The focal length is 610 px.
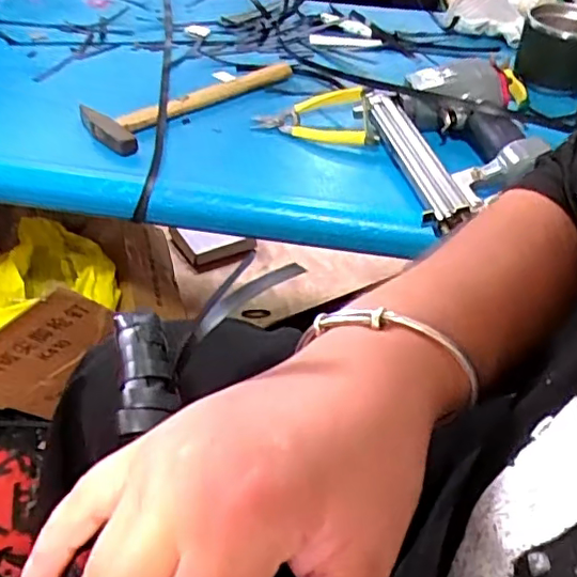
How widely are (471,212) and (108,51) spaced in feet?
1.935

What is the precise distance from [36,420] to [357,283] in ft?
1.895

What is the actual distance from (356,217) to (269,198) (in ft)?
0.280

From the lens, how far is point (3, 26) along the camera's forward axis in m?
0.874

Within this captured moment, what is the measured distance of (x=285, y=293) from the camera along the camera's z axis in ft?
3.512

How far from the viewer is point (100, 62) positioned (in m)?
0.832

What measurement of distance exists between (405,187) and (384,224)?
52mm

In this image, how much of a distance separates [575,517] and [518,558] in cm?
1.9

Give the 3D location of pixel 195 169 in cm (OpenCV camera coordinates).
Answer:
(-9.3, -11.8, 60.5)

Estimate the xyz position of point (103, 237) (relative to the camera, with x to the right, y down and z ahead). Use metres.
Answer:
(-0.284, -0.078, 0.934)

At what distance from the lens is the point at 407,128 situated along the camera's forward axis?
2.183 feet

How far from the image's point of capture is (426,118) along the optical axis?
2.196 ft

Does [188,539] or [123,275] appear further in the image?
[123,275]

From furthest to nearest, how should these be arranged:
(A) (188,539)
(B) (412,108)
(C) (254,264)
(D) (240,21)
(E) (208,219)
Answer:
(C) (254,264), (D) (240,21), (B) (412,108), (E) (208,219), (A) (188,539)

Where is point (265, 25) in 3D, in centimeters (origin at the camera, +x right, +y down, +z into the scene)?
(-3.6, -40.9, 94.7)

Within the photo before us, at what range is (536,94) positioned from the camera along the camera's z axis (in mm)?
767

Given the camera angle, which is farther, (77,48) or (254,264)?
(254,264)

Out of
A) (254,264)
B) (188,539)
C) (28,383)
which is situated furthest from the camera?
(254,264)

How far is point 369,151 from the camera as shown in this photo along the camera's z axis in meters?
0.656

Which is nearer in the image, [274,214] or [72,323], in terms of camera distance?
[274,214]

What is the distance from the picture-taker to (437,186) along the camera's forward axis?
0.583m

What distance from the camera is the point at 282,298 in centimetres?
107.1

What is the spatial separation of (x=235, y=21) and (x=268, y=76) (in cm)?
20.6
